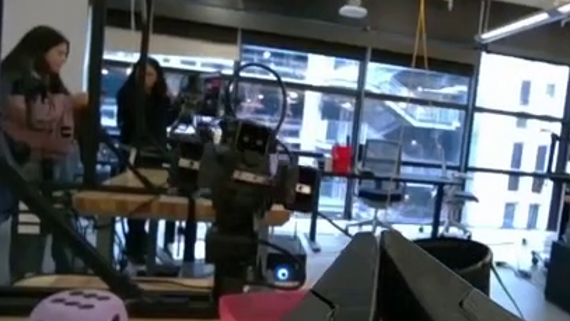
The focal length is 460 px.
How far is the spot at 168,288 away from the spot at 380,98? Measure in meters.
approx 4.280 m
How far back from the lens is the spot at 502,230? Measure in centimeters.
Depth: 483.6 cm.
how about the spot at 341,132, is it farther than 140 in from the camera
Yes
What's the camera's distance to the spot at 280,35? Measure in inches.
I'd say 186.7 in.
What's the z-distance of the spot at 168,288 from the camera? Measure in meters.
The camera is 0.801 m from the spot at 168,288.
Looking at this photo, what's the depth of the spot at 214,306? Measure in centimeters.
It's about 73.9 cm away.
